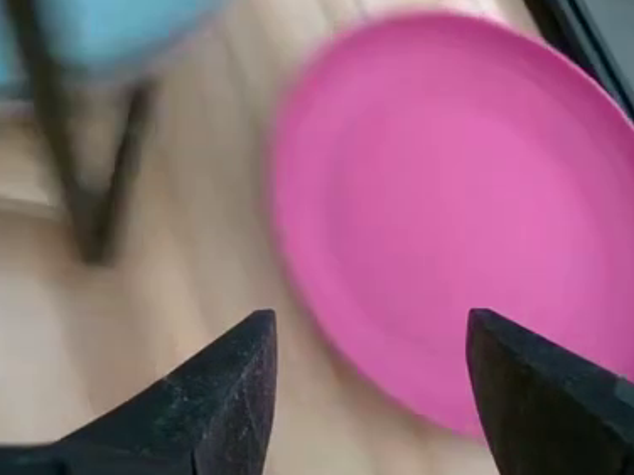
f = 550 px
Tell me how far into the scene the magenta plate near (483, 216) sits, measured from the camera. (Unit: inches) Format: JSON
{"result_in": 10.1}

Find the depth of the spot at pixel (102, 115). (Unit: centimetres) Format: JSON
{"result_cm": 18.0}

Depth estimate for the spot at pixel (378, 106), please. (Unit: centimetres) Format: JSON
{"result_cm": 25.9}

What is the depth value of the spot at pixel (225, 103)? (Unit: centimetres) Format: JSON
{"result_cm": 23.8}

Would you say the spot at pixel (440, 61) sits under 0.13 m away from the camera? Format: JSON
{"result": false}

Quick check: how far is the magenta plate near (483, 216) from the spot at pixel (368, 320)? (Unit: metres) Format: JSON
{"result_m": 0.084}

